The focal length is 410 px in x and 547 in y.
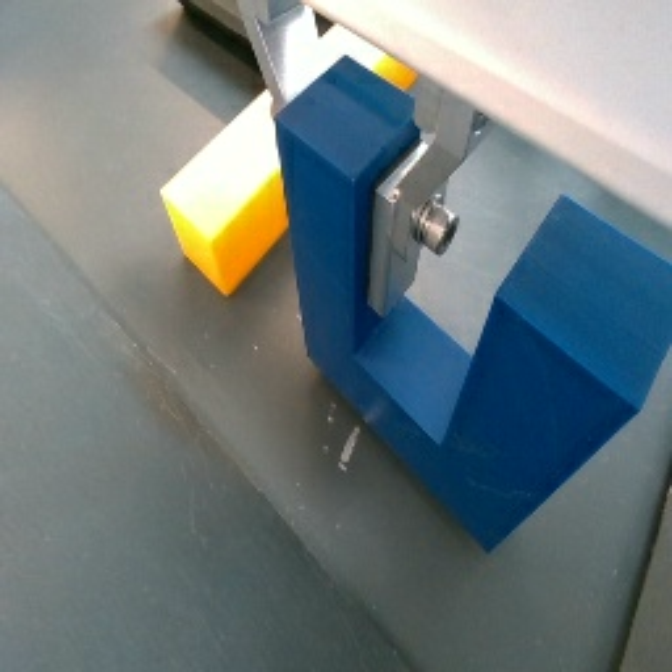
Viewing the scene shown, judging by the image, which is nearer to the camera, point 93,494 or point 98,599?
point 98,599

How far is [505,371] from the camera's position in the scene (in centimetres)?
9.9

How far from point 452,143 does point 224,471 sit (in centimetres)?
12.9

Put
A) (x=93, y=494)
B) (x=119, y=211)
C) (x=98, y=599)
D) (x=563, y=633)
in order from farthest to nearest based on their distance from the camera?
(x=119, y=211) → (x=563, y=633) → (x=93, y=494) → (x=98, y=599)

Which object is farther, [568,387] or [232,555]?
[232,555]

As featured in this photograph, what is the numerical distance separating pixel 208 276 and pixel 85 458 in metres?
0.100

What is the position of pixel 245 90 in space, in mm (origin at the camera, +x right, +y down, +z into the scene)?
(-58, -130, 287)

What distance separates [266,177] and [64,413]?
0.118 meters

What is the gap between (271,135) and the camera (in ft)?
0.702

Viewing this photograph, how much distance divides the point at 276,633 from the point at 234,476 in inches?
2.13

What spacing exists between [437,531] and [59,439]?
14.9 centimetres

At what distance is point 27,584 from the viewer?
10.8cm

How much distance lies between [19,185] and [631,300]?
0.318m

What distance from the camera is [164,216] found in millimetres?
244

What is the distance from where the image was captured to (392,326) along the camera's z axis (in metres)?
0.163

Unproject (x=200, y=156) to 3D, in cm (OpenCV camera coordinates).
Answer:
(-6.5, -6.9, 20.9)

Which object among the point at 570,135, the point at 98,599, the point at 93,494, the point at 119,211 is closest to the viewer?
the point at 570,135

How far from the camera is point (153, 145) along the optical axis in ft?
0.879

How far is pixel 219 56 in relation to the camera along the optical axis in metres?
0.303

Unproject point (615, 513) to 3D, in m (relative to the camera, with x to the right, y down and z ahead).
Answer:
(0.124, 0.057, 0.175)

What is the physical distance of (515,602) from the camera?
163 mm

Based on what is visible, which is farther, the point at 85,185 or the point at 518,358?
the point at 85,185

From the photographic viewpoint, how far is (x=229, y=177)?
0.665ft
